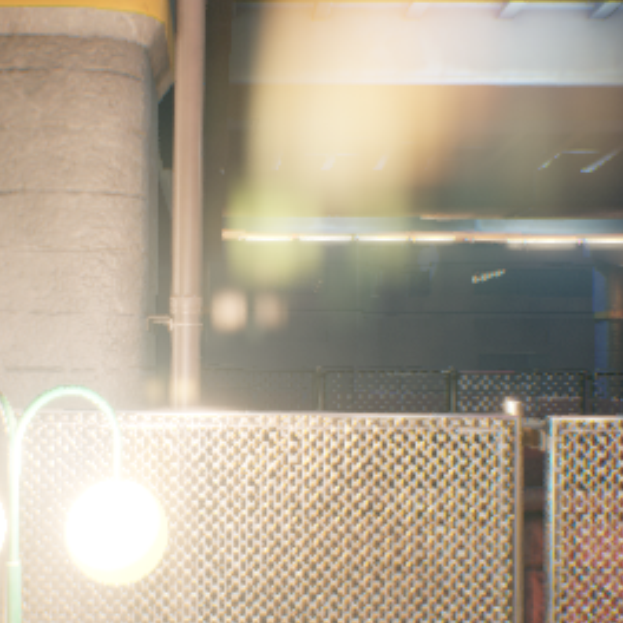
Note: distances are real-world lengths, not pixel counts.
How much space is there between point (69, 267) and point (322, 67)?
11213mm

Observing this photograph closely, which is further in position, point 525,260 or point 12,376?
point 525,260

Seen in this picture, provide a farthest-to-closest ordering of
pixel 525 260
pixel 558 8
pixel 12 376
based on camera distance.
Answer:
pixel 525 260
pixel 558 8
pixel 12 376

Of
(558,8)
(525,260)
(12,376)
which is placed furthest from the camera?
(525,260)

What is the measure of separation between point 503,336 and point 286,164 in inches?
1067

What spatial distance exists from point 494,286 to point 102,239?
152 feet

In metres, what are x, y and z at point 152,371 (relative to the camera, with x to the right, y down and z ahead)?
(-1.26, 0.48, 5.69)

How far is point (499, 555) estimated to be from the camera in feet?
10.9

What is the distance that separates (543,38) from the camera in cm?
1560

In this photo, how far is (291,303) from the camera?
4713 centimetres

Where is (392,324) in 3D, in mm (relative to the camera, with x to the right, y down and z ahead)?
(4867, 1036, 50324)

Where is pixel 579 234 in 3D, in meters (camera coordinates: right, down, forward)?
(10.59, -2.97, 33.09)

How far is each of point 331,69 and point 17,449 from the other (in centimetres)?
1419

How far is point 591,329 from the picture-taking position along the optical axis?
49726 mm

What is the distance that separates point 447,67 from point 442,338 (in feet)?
111

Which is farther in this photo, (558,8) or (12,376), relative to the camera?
(558,8)

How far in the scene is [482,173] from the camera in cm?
2702

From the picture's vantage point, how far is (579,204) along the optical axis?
2738 cm

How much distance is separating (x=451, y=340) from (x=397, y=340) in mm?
3551

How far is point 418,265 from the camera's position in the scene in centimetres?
4948

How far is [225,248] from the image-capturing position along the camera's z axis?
4682 centimetres

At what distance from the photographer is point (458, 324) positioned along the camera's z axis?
48.4 m

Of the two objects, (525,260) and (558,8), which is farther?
(525,260)
